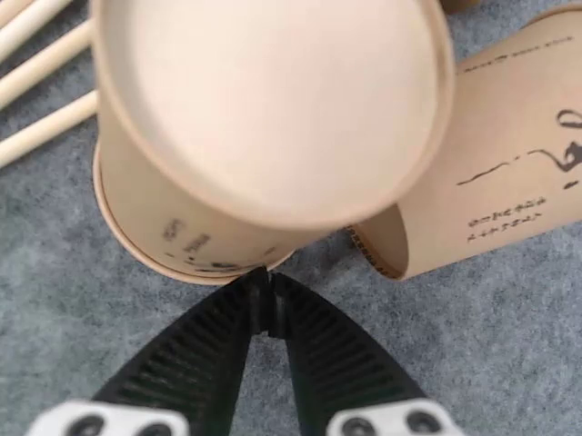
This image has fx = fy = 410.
How far is pixel x=225, y=181 located from pixel x=78, y=167 (centimetres)? Just the number. Answer: 8.9
How far is pixel x=285, y=285 located from pixel x=180, y=352 (centimetres)? Just the number. Answer: 4.0
How far is pixel x=365, y=358 located from pixel x=44, y=388 (centimetres)? Just the number. Answer: 9.4
Find the depth of pixel x=78, y=167. [centimetres] Just the number. Answer: 12.8
Give the depth of pixel x=365, y=358 relative to the camera. [centimetres] Just the number. Answer: 9.4
